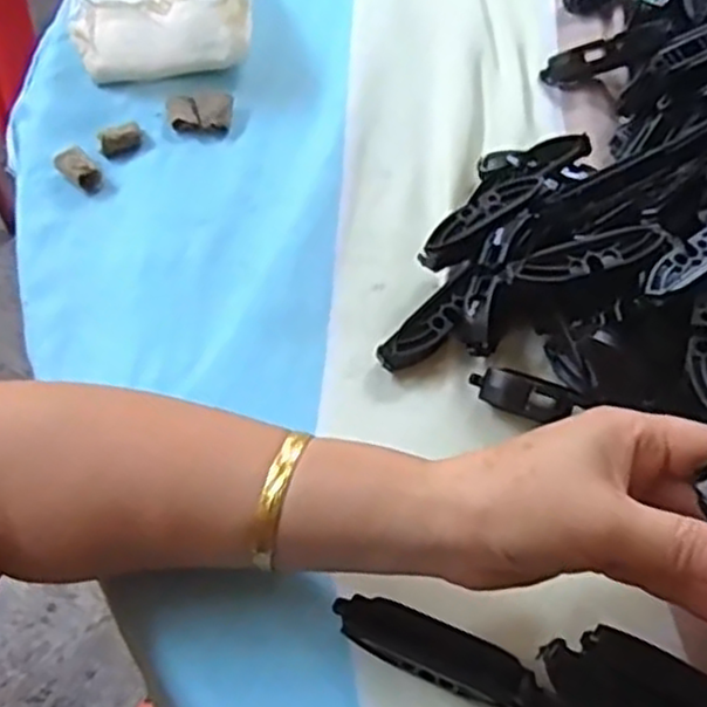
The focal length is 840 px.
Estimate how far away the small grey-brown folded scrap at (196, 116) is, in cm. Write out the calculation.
Edge pixels: (166, 112), (233, 112)
True span ≈ 3.8 cm
Apparent span = 233 − 166 = 67 px
Distance from the camera = focal length × true span ÷ apparent span = 840 × 3.8 ÷ 67 = 47.6 cm
